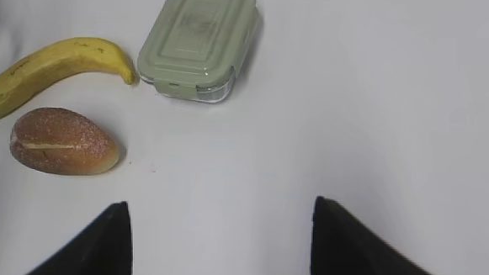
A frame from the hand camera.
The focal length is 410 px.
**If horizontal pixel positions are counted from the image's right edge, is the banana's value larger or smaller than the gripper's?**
larger

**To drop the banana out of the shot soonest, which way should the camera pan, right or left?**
right

